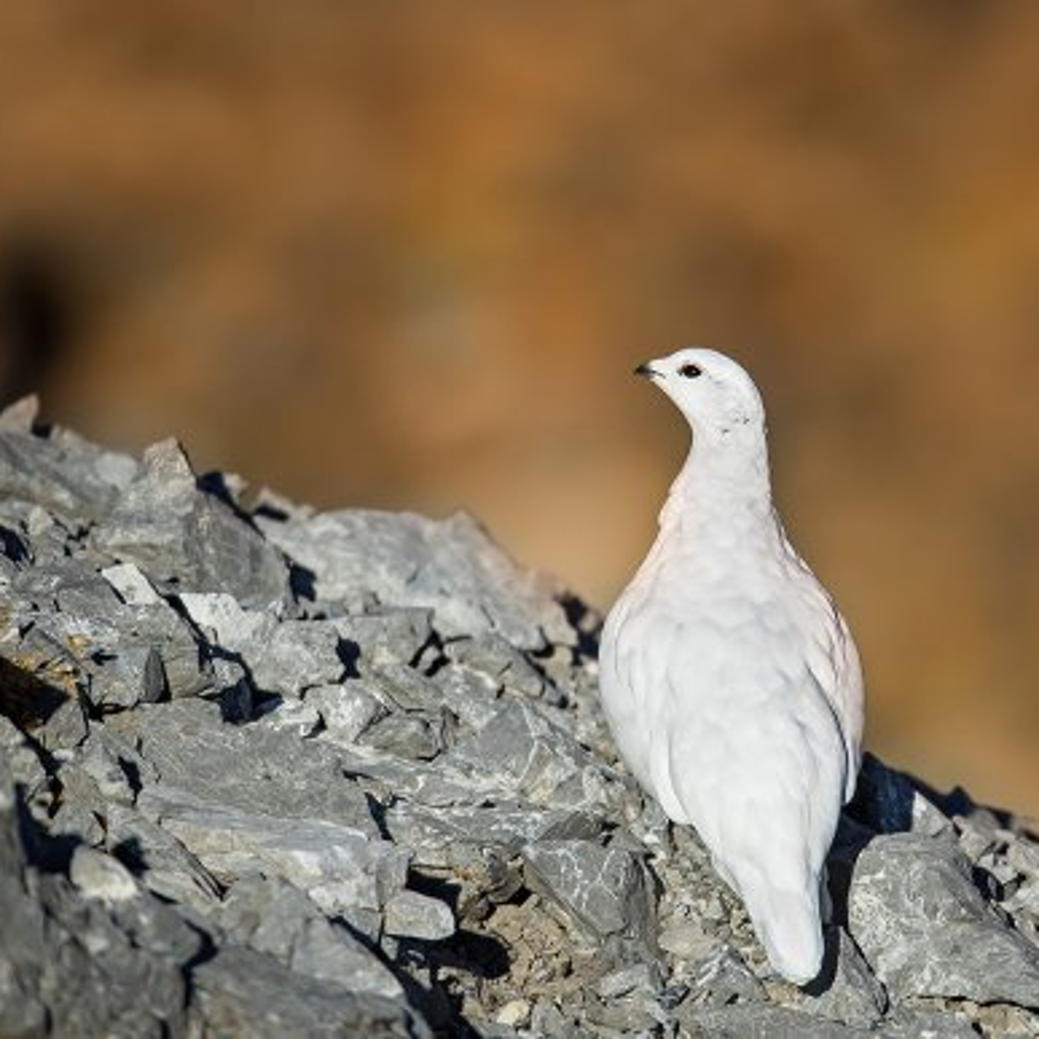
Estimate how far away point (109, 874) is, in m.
10.84
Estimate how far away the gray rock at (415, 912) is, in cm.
1182.8
